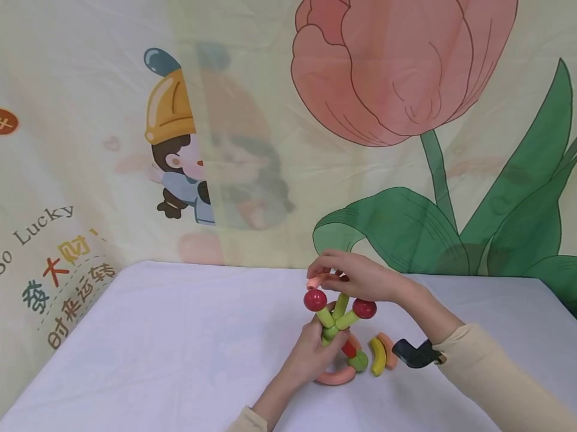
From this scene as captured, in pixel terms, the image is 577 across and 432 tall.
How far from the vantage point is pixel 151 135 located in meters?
0.497

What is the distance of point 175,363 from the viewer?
49.8cm

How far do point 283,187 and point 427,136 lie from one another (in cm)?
26.6

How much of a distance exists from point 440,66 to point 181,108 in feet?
1.311

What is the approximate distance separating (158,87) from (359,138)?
1.083 ft

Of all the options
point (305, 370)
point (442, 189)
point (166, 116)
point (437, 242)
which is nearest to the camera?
point (305, 370)

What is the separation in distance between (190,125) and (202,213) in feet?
0.671

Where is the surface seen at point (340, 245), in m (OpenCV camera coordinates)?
(0.115, 0.073, 0.626)

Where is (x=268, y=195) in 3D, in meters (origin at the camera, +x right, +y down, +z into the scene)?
(-0.038, -0.045, 0.547)

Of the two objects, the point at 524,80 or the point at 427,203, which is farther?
the point at 427,203

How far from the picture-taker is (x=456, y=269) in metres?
0.653

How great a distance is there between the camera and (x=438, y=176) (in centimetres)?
50.4

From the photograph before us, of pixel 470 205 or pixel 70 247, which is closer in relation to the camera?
pixel 470 205

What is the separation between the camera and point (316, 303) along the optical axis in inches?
16.11

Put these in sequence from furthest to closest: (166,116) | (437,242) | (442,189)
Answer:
(437,242), (442,189), (166,116)

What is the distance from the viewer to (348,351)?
47.2cm

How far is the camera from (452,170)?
1.640 feet

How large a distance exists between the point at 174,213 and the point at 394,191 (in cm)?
44.9

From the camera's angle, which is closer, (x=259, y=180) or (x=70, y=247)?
(x=259, y=180)

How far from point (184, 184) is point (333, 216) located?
304mm

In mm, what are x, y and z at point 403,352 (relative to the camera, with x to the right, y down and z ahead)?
(154, 202, 371)

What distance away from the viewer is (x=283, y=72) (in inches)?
15.76

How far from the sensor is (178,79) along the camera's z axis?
0.439 metres
